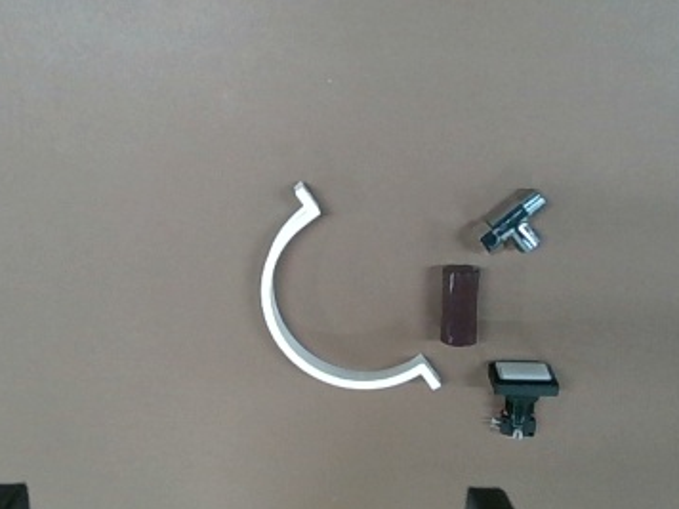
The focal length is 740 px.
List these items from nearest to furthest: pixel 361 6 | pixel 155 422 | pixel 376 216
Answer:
pixel 361 6, pixel 376 216, pixel 155 422

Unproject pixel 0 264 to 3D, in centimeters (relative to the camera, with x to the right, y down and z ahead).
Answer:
(-29.0, 0.8, 61.5)

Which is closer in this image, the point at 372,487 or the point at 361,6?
the point at 361,6

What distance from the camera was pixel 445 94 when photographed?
0.58 meters

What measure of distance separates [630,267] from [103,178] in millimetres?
433

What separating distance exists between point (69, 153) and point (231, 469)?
30.8 centimetres

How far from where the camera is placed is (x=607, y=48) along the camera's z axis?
570 mm

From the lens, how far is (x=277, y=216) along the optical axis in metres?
0.60

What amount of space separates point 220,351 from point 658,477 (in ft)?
1.28

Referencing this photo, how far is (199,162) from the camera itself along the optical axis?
23.36 inches

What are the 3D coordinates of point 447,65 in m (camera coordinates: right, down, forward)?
(0.082, -0.146, 0.574)

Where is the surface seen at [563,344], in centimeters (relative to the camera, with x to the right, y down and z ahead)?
(18.4, 7.4, 62.3)

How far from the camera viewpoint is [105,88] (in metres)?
0.58

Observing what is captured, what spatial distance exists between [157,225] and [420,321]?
232mm

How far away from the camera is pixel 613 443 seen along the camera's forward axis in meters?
0.64

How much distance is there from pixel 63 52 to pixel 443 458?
464 millimetres

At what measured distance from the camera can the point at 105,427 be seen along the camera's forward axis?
0.65 m

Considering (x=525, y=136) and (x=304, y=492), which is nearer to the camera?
(x=525, y=136)

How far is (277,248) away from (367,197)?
0.08m

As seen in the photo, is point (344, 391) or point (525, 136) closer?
point (525, 136)

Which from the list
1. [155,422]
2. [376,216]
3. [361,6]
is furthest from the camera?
[155,422]

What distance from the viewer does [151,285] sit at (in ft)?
2.02

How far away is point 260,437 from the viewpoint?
647 mm
